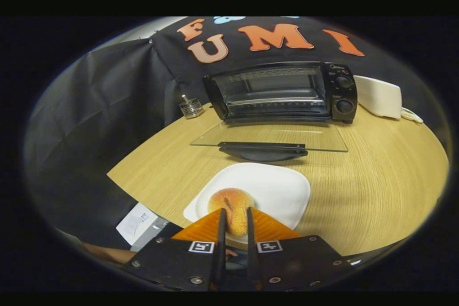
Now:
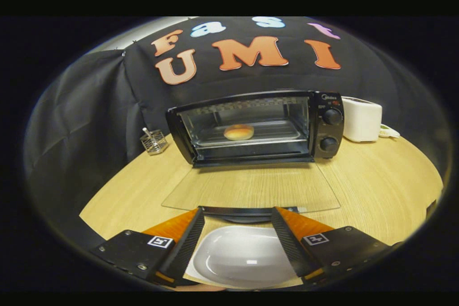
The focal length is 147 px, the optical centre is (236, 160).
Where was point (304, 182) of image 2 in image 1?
[320, 135]
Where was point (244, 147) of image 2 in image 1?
[269, 104]
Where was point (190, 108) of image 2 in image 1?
[223, 75]
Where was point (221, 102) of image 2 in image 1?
[248, 70]
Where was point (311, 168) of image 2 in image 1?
[329, 127]
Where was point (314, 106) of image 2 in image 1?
[325, 73]
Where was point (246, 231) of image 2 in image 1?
[259, 166]
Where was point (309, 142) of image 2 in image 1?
[327, 103]
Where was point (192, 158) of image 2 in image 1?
[223, 114]
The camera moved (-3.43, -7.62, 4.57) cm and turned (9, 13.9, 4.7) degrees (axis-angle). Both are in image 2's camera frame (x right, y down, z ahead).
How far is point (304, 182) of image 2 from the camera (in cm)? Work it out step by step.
Match in image 1: (320, 135)
Lens distortion: too large to triangulate
Depth: about 28.9 cm
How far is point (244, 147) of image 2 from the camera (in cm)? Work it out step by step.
Match in image 1: (269, 104)
Lens distortion: too large to triangulate
Depth: about 34.1 cm
